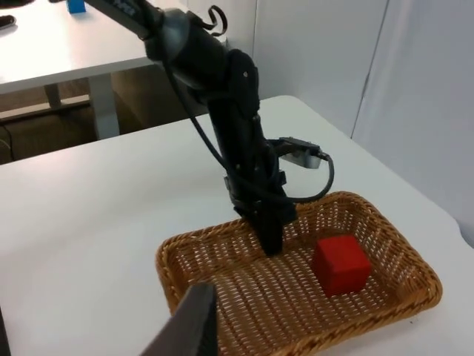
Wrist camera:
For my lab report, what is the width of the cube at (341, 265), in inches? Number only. 3.0
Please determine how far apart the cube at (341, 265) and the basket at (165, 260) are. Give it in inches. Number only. 8.8
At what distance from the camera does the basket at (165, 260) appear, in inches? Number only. 22.1
